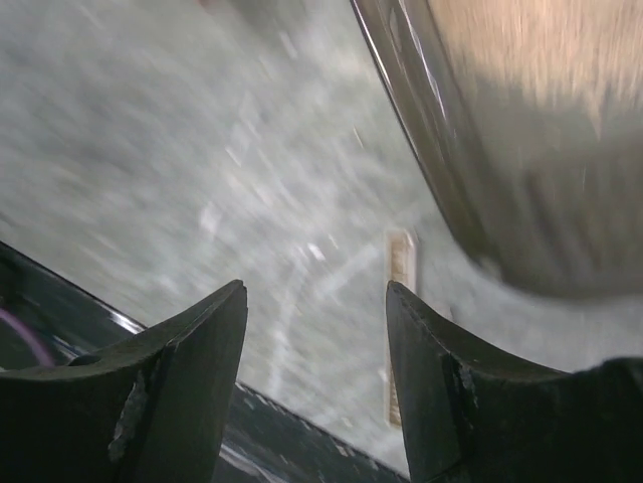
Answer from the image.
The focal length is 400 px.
Along the approach direction, how far is the strip @ x=402, y=261 past the fingertips?
3.3 inches

The strip @ x=402, y=261 — left of the gripper or not? True or false?
false

